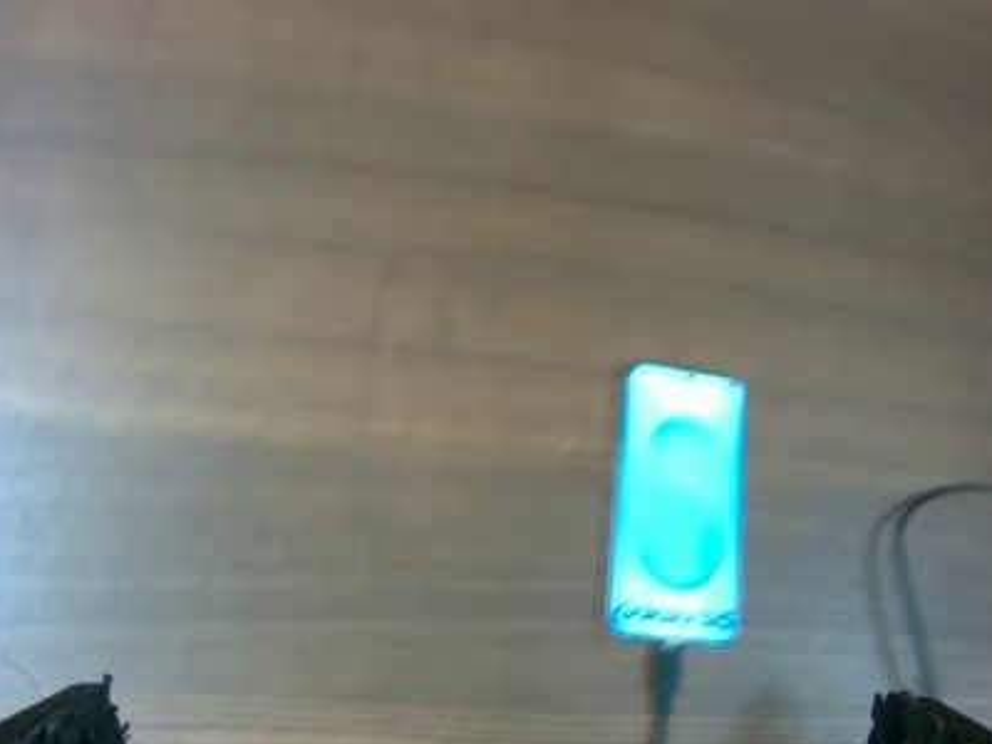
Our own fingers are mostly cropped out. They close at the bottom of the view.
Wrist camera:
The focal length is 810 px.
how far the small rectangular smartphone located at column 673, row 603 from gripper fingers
34 centimetres

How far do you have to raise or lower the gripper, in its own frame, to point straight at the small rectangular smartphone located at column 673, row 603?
down by 19 centimetres

